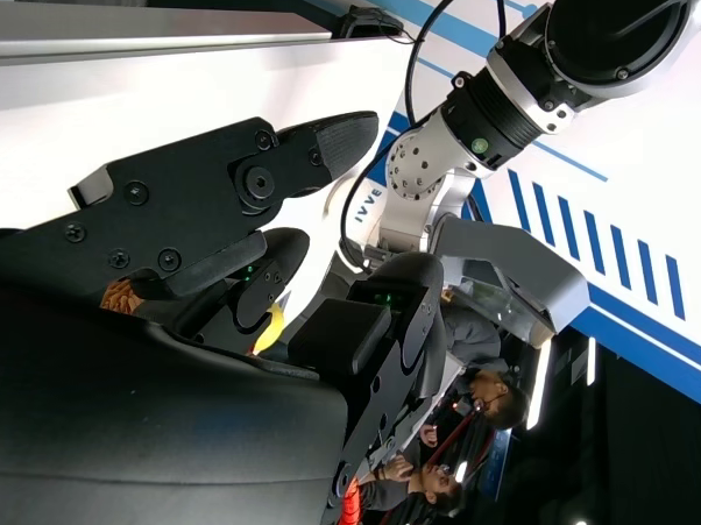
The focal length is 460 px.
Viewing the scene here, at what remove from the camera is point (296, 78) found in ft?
1.24

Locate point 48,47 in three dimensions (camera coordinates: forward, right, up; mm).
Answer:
(185, -124, 88)

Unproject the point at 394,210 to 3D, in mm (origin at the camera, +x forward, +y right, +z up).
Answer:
(358, 34, 41)

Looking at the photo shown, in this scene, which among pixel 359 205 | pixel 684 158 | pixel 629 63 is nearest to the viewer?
pixel 629 63

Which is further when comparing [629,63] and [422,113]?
[422,113]

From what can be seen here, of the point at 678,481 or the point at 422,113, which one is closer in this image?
the point at 422,113

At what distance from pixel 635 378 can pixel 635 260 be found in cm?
253.3

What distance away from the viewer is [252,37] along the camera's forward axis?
29.1 centimetres

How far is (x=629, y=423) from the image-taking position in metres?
2.80

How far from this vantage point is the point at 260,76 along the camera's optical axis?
0.33 meters

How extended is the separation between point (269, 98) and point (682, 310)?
1.01 metres

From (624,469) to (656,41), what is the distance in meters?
3.02

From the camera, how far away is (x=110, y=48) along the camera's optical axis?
209 millimetres

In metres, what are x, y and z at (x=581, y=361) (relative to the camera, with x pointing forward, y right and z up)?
(3.595, 1.814, -0.777)

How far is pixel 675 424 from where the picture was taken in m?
2.56

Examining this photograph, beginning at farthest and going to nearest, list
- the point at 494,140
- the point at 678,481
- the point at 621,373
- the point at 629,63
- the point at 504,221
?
the point at 621,373 → the point at 678,481 → the point at 504,221 → the point at 494,140 → the point at 629,63

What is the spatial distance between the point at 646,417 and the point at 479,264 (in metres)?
3.09

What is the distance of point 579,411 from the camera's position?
10.522 feet

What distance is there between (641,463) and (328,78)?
9.746ft

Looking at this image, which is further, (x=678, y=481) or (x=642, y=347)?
(x=678, y=481)

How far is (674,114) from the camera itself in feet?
2.75

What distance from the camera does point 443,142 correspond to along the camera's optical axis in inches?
12.85

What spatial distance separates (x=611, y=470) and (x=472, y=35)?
2697mm
